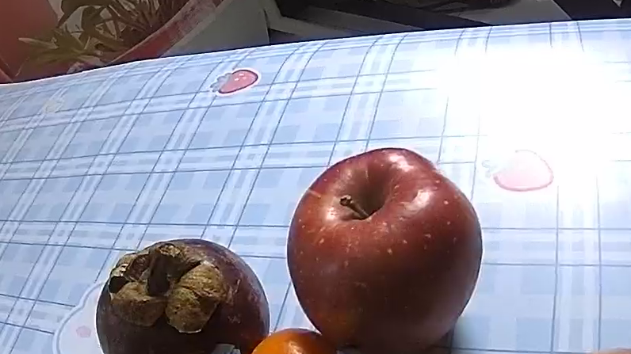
How wide must the gripper open to fit around the red apple @ (386, 236), in centimetres? Round it. Digits only.
=> 6
Estimate the camera's range to the red apple @ (386, 236). Measure in centimetres. Round it. Digits only.
=> 17
